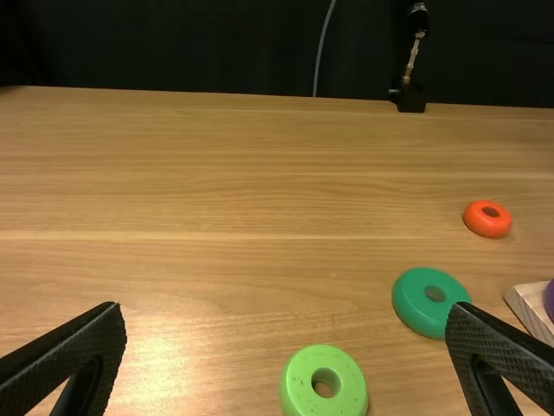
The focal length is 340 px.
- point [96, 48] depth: 62.3 cm.
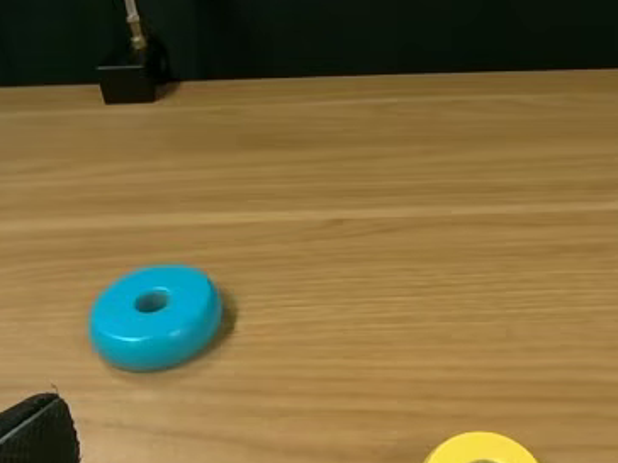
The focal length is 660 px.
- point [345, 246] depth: 39.3 cm.
